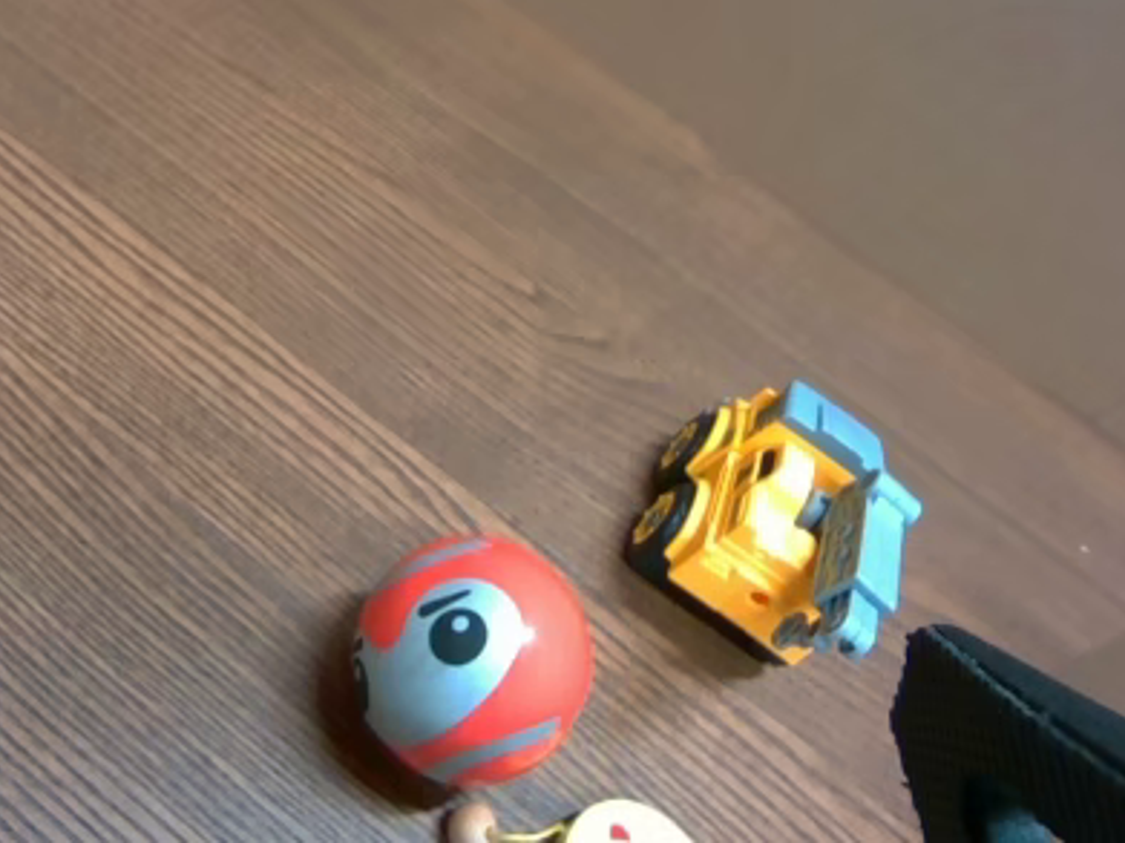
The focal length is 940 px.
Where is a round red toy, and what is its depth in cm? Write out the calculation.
Position in the image: (476, 645)
Endpoints: (388, 745), (559, 574)
Apparent size = √((559 − 388)² + (745 − 574)²) = 242 px
Actual size ≈ 5.6 cm
Distance = focal length × actual size ÷ apparent size = 940 × 5.6 ÷ 242 = 21.8 cm
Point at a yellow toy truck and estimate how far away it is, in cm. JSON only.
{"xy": [775, 525], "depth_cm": 28.0}
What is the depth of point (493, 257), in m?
0.407
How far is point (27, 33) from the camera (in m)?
0.367
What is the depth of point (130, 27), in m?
0.401
